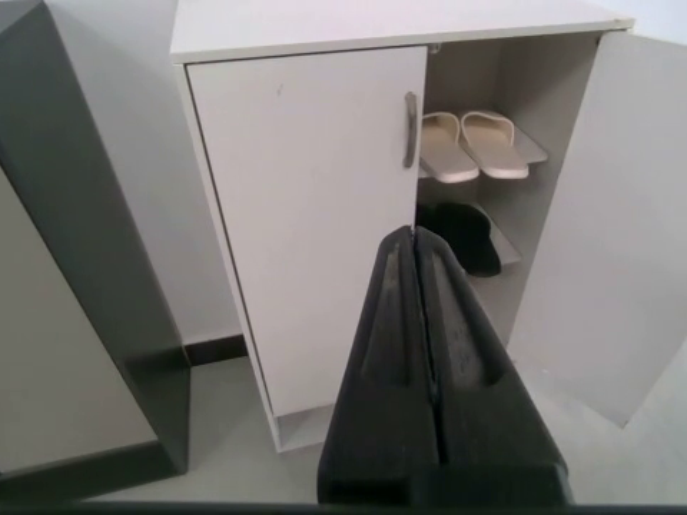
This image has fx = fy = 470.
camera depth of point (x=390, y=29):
467 mm.
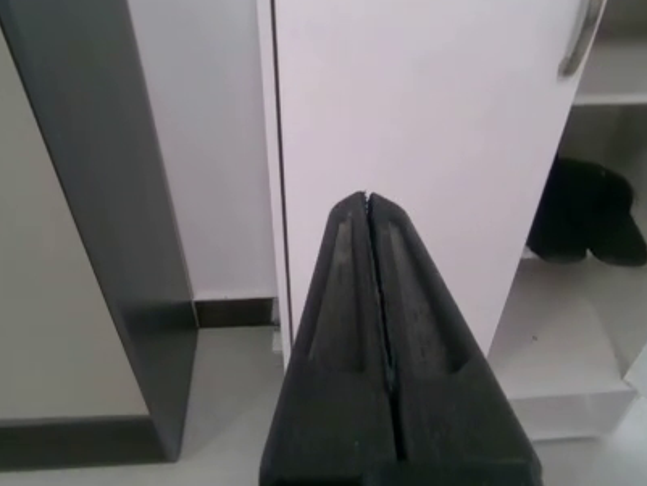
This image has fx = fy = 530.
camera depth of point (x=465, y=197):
476 mm.
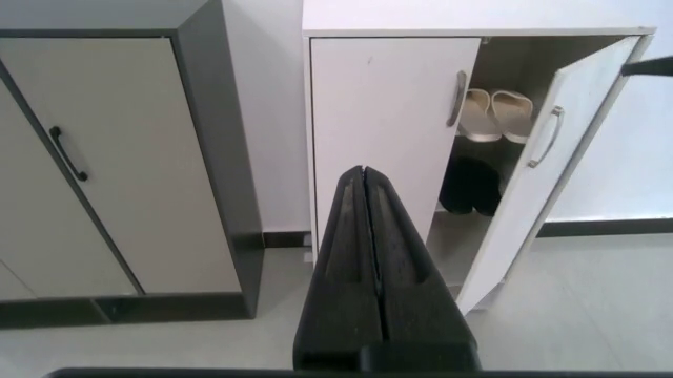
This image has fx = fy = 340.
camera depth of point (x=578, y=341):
897 mm.
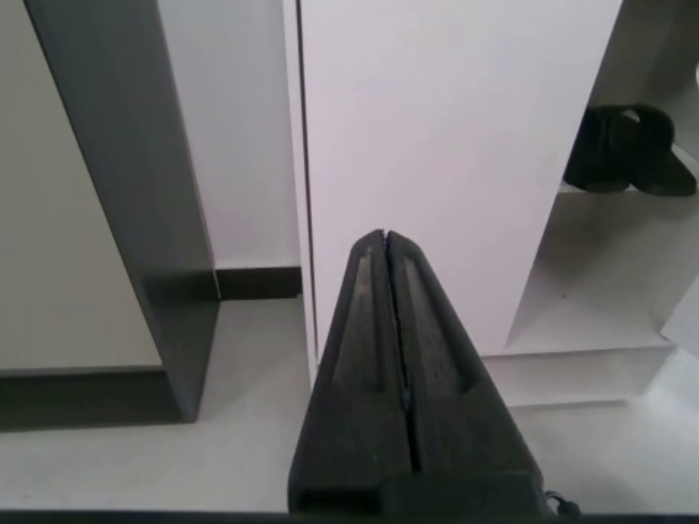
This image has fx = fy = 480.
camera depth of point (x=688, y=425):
679 mm.
